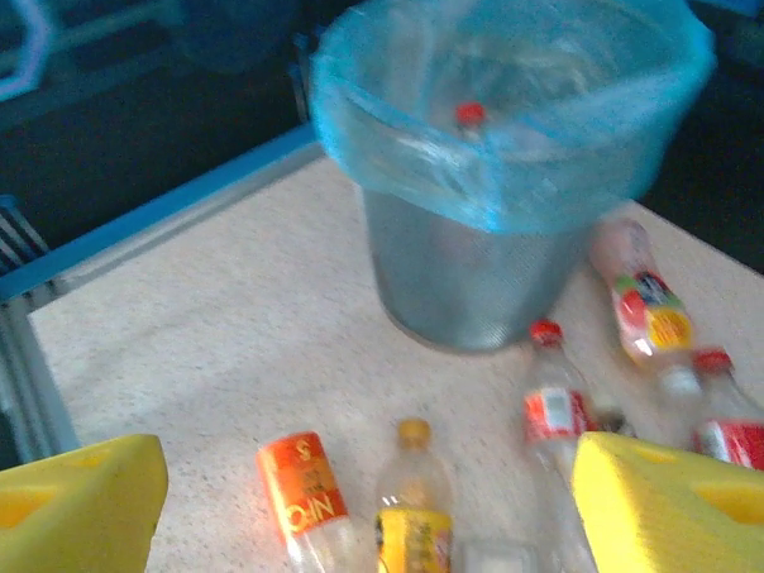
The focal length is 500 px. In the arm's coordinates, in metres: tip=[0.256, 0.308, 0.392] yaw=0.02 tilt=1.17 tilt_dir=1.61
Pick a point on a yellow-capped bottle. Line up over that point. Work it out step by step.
Yellow-capped bottle: at (411, 510)
Going straight down, the gripper lands: below the picture
Offset right in the picture ≈ 0.019 m
Offset up in the picture ≈ 0.075 m
Picture right, in the arm's axes = (cos(yaw), sin(yaw)) = (cos(0.02), sin(0.02)) = (1.000, 0.020)
Picture up, in the arm's axes = (-sin(yaw), cos(yaw)) = (-0.020, 1.000)
Move = offset right × picture right + offset up × picture up = 0.019 × (1.000, 0.020) + 0.075 × (-0.020, 1.000) = (0.017, 0.075) m
New position = tip + move = (0.256, 0.308) + (0.017, 0.075) = (0.273, 0.383) m
Length of the move = √(0.017² + 0.075²) = 0.077 m
Lined up before moving (within 0.02 m)? 0.077 ≥ 0.02, so no
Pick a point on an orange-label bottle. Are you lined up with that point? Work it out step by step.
Orange-label bottle: at (302, 497)
Going straight down, the gripper lands: below the picture
Offset right in the picture ≈ -0.065 m
Offset up in the picture ≈ 0.086 m
Picture right, in the arm's axes = (cos(yaw), sin(yaw)) = (cos(0.02), sin(0.02)) = (1.000, 0.020)
Picture up, in the arm's axes = (-sin(yaw), cos(yaw)) = (-0.020, 1.000)
Move = offset right × picture right + offset up × picture up = -0.065 × (1.000, 0.020) + 0.086 × (-0.020, 1.000) = (-0.067, 0.085) m
New position = tip + move = (0.256, 0.308) + (-0.067, 0.085) = (0.189, 0.393) m
Length of the move = √((-0.067)² + 0.085²) = 0.108 m
Lined up (within 0.02 m)? 0.108 ≥ 0.02, so no
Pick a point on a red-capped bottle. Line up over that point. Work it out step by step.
Red-capped bottle: at (557, 401)
Going straight down, the gripper lands: below the picture
Offset right in the picture ≈ 0.151 m
Offset up in the picture ≈ 0.159 m
Picture right, in the arm's axes = (cos(yaw), sin(yaw)) = (cos(0.02), sin(0.02)) = (1.000, 0.020)
Picture up, in the arm's axes = (-sin(yaw), cos(yaw)) = (-0.020, 1.000)
Move = offset right × picture right + offset up × picture up = 0.151 × (1.000, 0.020) + 0.159 × (-0.020, 1.000) = (0.148, 0.162) m
New position = tip + move = (0.256, 0.308) + (0.148, 0.162) = (0.404, 0.470) m
Length of the move = √(0.148² + 0.162²) = 0.219 m
Lined up before moving (within 0.02 m)? 0.219 ≥ 0.02, so no
